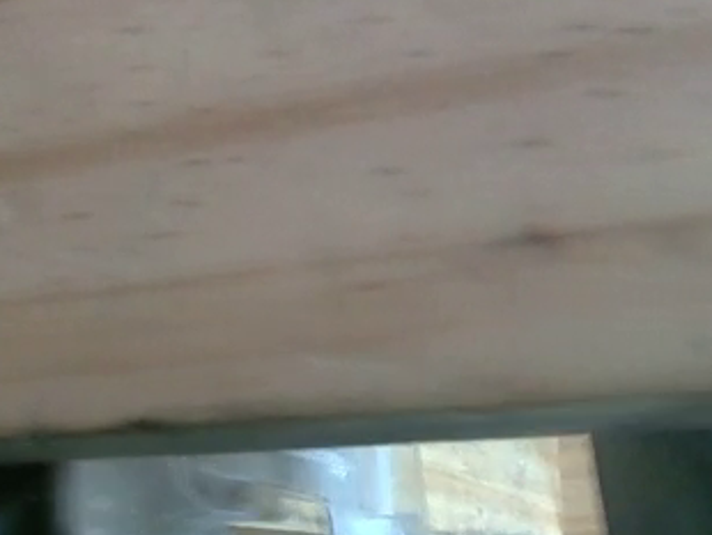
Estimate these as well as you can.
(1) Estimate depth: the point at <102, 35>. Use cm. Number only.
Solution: 7.3
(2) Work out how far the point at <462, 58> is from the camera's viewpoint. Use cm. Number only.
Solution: 6.0
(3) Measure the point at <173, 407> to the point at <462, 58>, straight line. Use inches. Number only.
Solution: 1.2
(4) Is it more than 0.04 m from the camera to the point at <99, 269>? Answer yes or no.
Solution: Yes
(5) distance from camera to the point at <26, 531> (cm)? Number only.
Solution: 7.3
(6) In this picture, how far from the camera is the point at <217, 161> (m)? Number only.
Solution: 0.065
